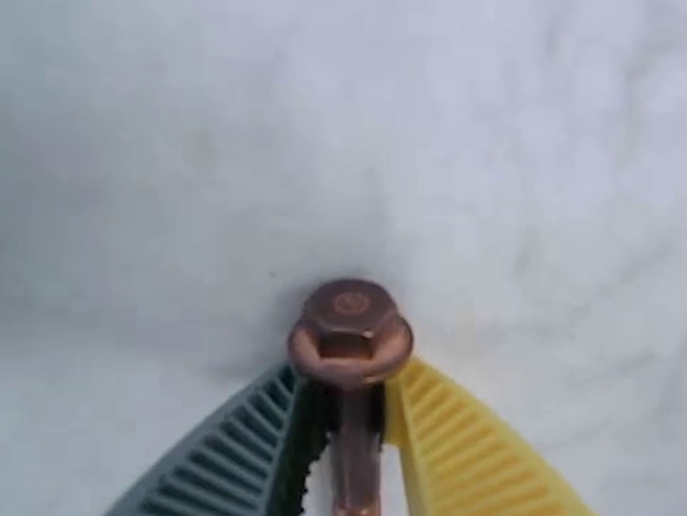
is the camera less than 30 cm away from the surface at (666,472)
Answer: Yes.
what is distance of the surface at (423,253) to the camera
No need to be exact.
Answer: 11 cm.
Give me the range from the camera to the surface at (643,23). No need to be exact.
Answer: 9 cm.
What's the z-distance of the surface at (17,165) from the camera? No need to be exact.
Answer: 11 cm.
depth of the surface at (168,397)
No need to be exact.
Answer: 13 cm.
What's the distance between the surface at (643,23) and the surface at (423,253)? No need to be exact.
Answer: 5 cm.
